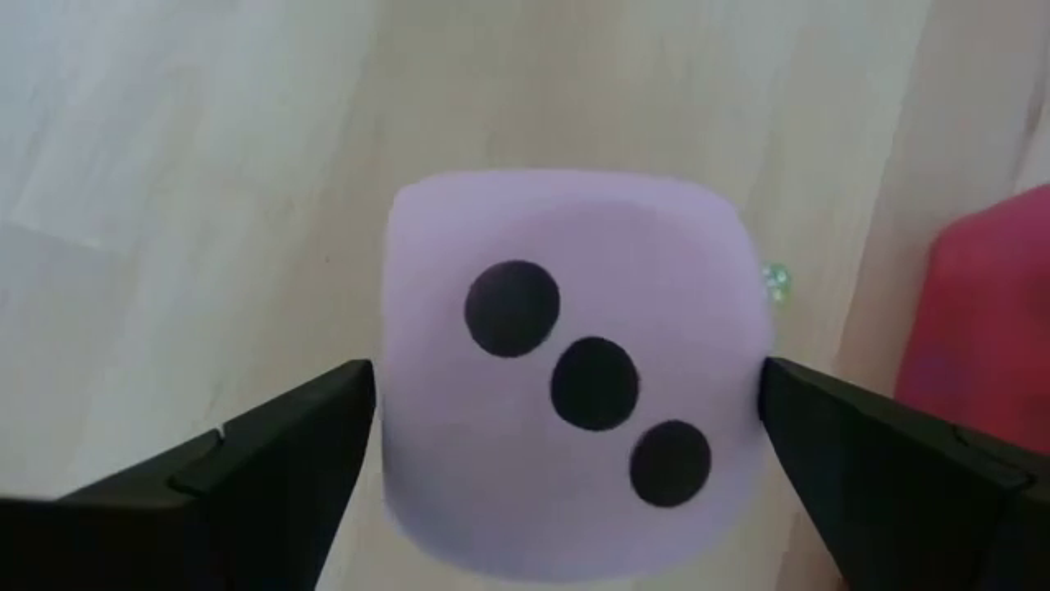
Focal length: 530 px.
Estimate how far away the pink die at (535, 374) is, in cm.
10.7
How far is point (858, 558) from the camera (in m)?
0.081
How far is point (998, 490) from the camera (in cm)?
5.9
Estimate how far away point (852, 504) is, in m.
0.081
